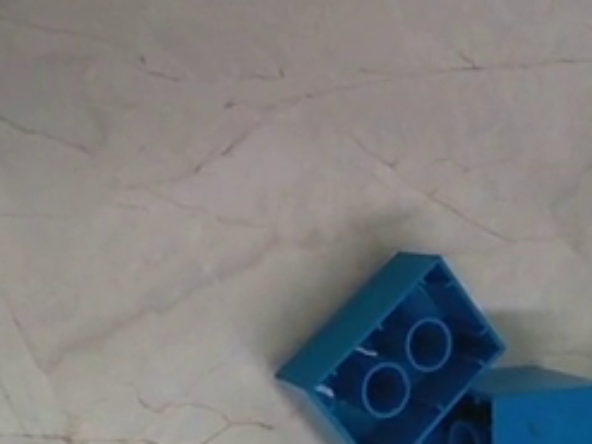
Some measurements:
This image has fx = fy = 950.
1. For the longest reach from an image edge to the blue brick at (396, 356), should the arm enter from the left or right edge?
left
2. If the image were cropped to keep only x >= width / 2, would the blue brick at (396, 356) be cut out?
no
